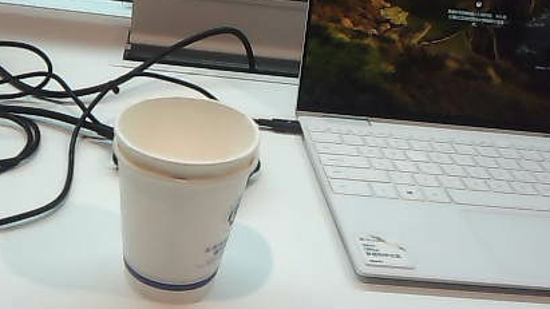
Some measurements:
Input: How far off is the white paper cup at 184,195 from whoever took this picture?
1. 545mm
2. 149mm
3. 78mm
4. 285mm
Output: 4
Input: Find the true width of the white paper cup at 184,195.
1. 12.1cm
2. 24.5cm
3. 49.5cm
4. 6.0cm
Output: 4
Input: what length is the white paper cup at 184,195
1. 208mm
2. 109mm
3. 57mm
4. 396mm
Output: 2
